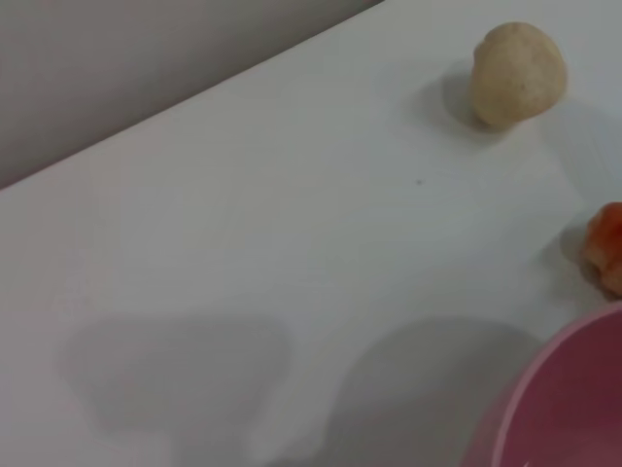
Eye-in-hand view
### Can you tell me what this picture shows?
A white surface holds a pale roundish lump, a reddish-orange object cut off by the right edge, and part of a pink rounded container, with soft shadows across the surface.

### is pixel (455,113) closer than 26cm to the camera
No.

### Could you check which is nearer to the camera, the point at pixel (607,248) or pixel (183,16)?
The point at pixel (607,248).

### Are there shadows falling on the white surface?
Yes, there are.

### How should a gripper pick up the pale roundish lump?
Close on it gently from both sides, since it is rounded and could roll or be squashed.

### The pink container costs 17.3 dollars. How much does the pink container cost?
The pink container costs 17.3 dollars.

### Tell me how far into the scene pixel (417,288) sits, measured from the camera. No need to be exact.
32cm.

